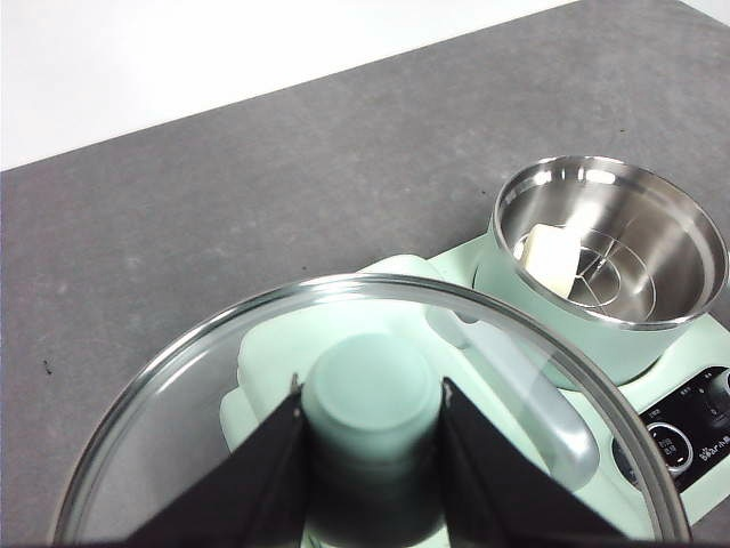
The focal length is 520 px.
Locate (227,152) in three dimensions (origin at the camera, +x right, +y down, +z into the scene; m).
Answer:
(-0.171, -0.143, 0.609)

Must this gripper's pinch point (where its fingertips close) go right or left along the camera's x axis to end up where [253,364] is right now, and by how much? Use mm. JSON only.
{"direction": "left", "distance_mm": 42}

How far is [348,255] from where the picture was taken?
520 millimetres

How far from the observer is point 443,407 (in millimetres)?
104

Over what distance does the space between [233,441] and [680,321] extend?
0.273 metres

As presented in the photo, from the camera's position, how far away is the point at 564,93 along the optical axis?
0.708 metres

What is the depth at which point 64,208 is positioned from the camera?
0.544 m

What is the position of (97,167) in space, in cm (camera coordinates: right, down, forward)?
(-31.0, -12.1, 58.5)

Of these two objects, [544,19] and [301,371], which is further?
[544,19]

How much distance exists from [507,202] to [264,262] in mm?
249

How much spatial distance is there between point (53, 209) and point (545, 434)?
524 millimetres

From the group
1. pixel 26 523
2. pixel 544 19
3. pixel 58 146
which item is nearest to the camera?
pixel 26 523

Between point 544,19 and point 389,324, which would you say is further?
point 544,19

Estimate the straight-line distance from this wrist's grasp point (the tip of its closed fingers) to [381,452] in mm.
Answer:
23

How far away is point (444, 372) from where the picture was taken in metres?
0.201

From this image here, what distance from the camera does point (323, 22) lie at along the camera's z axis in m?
0.651

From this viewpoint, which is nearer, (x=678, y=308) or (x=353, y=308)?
(x=353, y=308)

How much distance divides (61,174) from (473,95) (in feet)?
1.678

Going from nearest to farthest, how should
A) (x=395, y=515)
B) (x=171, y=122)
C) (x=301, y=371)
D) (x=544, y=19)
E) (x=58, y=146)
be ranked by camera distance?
(x=395, y=515) → (x=301, y=371) → (x=58, y=146) → (x=171, y=122) → (x=544, y=19)

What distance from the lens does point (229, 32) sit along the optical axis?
1.954ft

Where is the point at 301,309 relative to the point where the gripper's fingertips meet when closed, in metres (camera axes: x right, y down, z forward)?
(-0.026, -0.017, 0.060)

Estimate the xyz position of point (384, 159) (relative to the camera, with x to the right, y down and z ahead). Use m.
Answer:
(0.013, -0.136, 0.611)

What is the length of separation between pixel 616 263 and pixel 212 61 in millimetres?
493

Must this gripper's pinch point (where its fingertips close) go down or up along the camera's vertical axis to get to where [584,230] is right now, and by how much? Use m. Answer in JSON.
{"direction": "up", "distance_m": 0.066}

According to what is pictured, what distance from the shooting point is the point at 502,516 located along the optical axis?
0.230 feet

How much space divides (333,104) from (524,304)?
43.5 centimetres

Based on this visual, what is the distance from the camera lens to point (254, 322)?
0.580 feet
